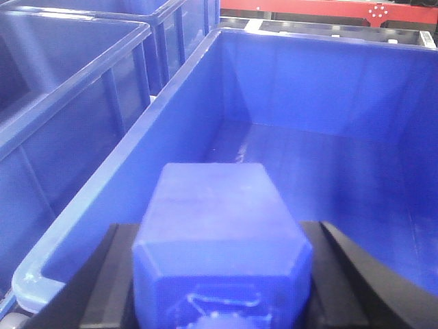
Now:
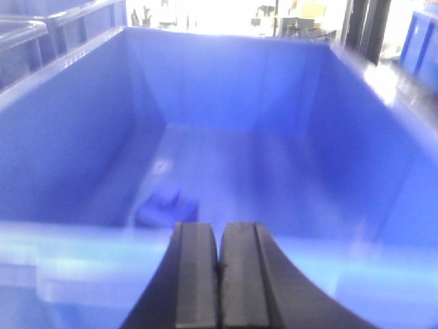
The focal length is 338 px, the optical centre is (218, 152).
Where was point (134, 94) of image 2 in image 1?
[225, 92]
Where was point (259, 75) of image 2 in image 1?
[354, 80]
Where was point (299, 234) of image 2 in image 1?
hidden
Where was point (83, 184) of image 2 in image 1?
hidden
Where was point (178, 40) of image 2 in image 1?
[272, 44]
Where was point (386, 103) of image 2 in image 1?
out of view
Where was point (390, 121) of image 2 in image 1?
out of view
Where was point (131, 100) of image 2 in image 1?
[221, 98]
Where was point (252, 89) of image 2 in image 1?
[345, 94]
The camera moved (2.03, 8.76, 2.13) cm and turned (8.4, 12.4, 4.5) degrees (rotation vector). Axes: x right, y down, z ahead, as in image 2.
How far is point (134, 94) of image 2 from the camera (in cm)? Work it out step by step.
Same point in image 1: (225, 92)
Lens distortion: small
Corrected for the turn = (225, 92) rotated by (-8.4, -12.4, -4.5) degrees = (149, 144)
Shift in y = 144 − 94 = 50 px
Pixels from centre = 144 − 152 = -8 px
Depth = (focal length × move down − pixels from centre × move ahead) / shift = (338 × 8.76 − (-8) × 2.13) / 50 = (2960.88 − (-17.04)) / 50 = 2977.92 / 50 = 59.6 cm
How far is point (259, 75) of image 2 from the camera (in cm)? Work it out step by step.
Same point in image 1: (354, 80)
Lens distortion: small
Corrected for the turn = (354, 80) rotated by (-8.4, -12.4, -4.5) degrees = (269, 127)
Shift in y = 127 − 75 = 52 px
Pixels from centre = 127 − 152 = -25 px
Depth = (focal length × move down − pixels from centre × move ahead) / shift = (338 × 8.76 − (-25) × 2.13) / 52 = (2960.88 − (-53.25)) / 52 = 3014.13 / 52 = 58.0 cm
